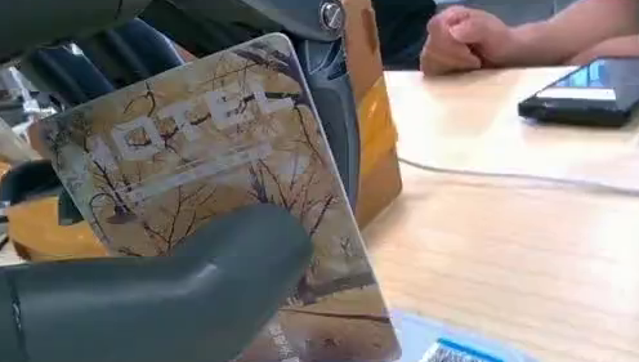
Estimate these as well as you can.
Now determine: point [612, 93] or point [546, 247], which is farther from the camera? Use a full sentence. Of the pair point [612, 93] and point [546, 247], the one farther out is point [612, 93].
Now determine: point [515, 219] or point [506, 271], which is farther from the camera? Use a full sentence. Of the pair point [515, 219] and point [506, 271], the one farther out is point [515, 219].
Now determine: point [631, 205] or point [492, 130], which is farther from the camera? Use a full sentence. Of the pair point [631, 205] and point [492, 130], the one farther out is point [492, 130].
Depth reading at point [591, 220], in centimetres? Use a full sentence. The camera sees point [591, 220] at a depth of 28.0 cm.
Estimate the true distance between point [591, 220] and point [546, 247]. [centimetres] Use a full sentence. The straight-line distance between point [591, 220] and point [546, 247] is 3.4 cm.
